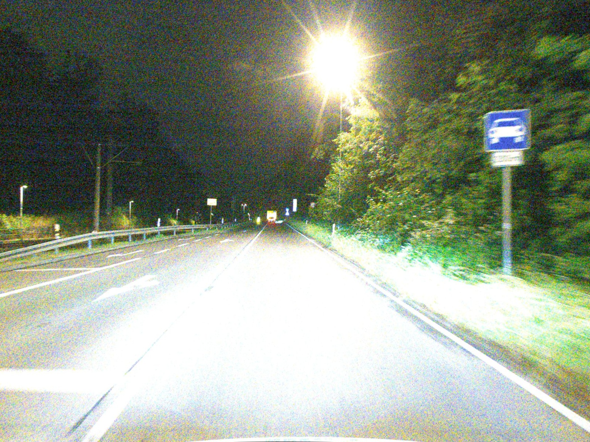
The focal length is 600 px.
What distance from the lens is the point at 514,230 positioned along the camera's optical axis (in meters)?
11.1

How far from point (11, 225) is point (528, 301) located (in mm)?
45717

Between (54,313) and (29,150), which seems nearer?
(54,313)

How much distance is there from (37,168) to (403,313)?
61.8 m

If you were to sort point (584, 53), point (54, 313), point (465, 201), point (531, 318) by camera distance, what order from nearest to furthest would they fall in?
point (531, 318), point (584, 53), point (54, 313), point (465, 201)

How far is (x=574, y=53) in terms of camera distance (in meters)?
9.54

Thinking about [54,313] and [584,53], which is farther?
[54,313]

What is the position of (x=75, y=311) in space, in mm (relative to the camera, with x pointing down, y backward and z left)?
(1345, -9206, 3421)

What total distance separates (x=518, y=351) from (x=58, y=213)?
6786 cm

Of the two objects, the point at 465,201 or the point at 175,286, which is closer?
the point at 175,286

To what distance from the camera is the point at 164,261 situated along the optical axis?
64.7 feet

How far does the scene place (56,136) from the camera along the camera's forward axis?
75.9m

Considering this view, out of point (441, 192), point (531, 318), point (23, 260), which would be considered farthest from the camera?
point (23, 260)

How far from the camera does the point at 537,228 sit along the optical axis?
11508mm

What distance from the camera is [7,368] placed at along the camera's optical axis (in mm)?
5691

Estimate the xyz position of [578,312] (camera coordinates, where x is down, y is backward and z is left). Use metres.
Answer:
(0.92, -6.31, -2.97)

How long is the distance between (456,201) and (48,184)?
58370 millimetres

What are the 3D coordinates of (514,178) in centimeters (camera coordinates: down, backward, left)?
(-80, -1165, -425)

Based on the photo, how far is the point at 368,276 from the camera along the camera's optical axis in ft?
50.5

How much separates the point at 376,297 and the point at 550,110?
440 cm

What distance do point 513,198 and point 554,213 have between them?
3.51 meters

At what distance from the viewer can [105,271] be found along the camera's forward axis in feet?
53.6

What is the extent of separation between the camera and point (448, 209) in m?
14.2
